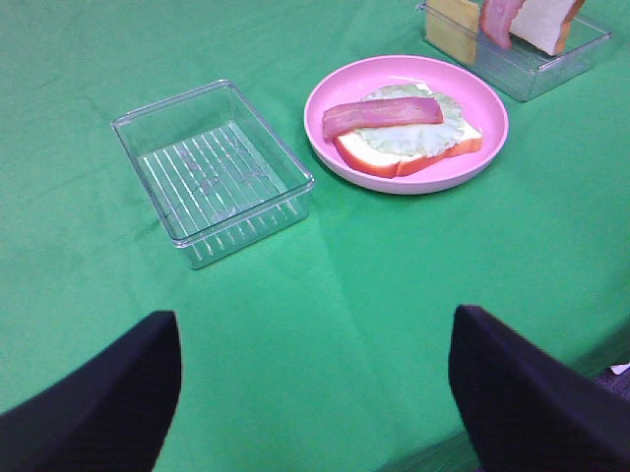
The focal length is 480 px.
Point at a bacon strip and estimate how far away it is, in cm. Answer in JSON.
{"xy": [408, 110], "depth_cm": 51.1}
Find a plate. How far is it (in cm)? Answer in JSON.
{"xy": [350, 83], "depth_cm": 57.1}
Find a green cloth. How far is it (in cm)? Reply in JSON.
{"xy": [316, 331], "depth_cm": 38.7}
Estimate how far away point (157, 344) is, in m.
0.10
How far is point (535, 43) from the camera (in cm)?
62.3
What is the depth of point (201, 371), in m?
0.37
